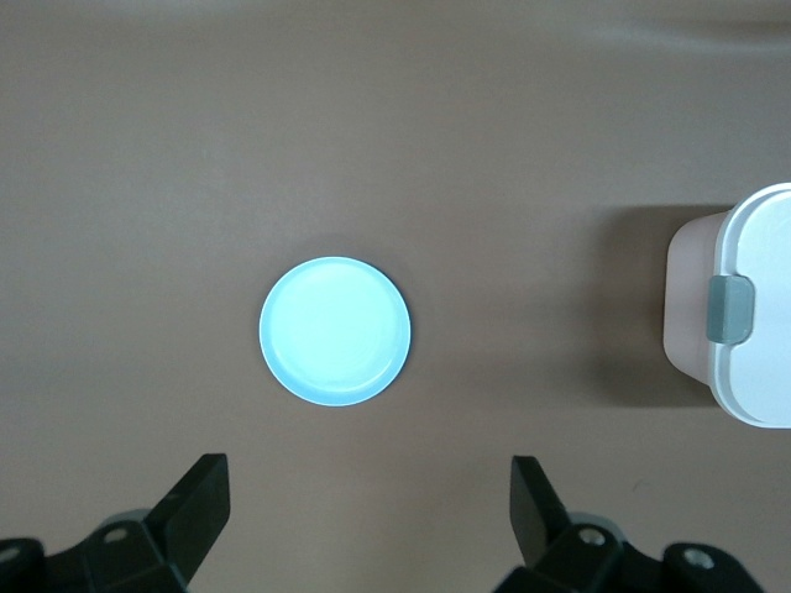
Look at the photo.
- Before I do anything, I need to know how wide the empty blue plate is. Measure in centimetres.
- About 18.7 cm, judging by the image.
- Compare the depth of the empty blue plate and the white lidded box. Which is farther?
- The more distant is the empty blue plate.
- Not the pixel distance, the real one: how far is the white lidded box @ (742, 321) from the empty blue plate @ (336, 330), in centimetres?
- About 43.1 cm, straight-line.
